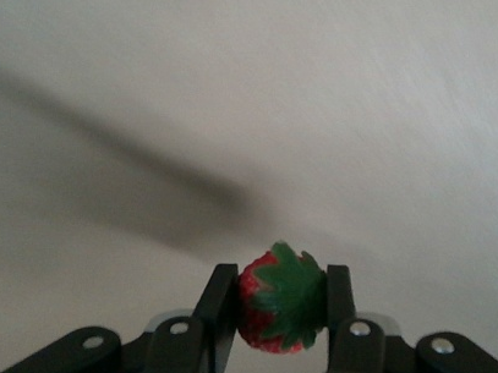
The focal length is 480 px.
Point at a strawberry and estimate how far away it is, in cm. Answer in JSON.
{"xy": [284, 285], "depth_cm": 14.2}
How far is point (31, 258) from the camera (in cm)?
19.5
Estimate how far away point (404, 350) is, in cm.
11.8
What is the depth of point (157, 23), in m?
0.183
